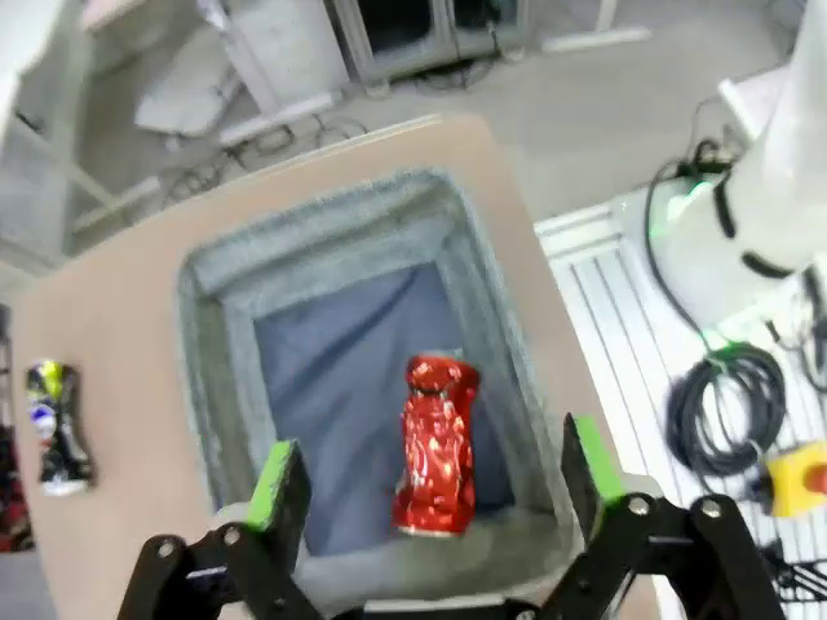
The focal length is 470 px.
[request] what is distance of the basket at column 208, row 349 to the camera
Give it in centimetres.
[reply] Roughly 34 centimetres from the viewpoint.
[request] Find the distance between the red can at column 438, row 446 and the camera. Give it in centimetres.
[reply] That's 30 centimetres.
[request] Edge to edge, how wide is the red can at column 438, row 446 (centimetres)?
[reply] Approximately 5 centimetres.
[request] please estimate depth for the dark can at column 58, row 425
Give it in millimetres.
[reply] Looks like 344 millimetres.
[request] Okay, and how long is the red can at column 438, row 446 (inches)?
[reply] 5 inches, roughly.
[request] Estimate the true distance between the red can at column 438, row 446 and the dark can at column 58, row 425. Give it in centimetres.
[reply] It comes to 35 centimetres.
